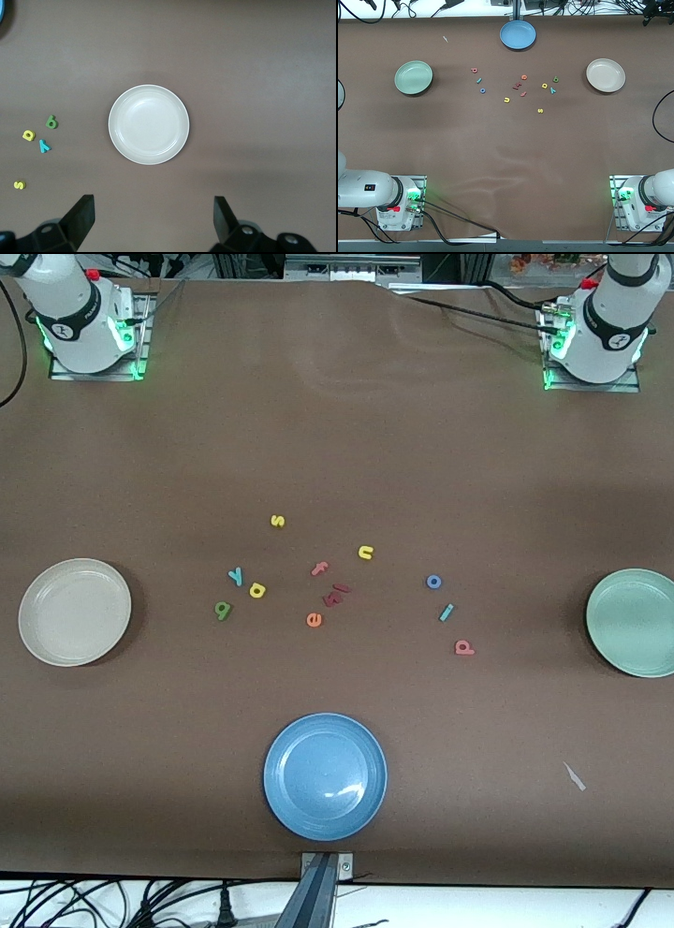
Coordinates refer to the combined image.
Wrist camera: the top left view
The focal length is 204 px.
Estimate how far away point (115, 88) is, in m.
0.51
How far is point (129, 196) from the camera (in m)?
0.55
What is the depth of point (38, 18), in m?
0.50
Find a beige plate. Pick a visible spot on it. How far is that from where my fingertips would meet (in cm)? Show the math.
Where the fingertips would meet: pixel (155, 200), depth ~ 16.4 cm
Beige plate: pixel (148, 124), depth ~ 52.0 cm
Ahead = object depth - fingertip depth = 52.0 - 16.4 = 35.6 cm
Right of the fingertips ~ -4.3 cm
Down from the fingertips ~ -6.5 cm
Straight-line distance = sqrt(ahead**2 + right**2 + down**2) = sqrt(35.6**2 + (-4.3)**2 + (-6.5)**2) = 36.4 cm
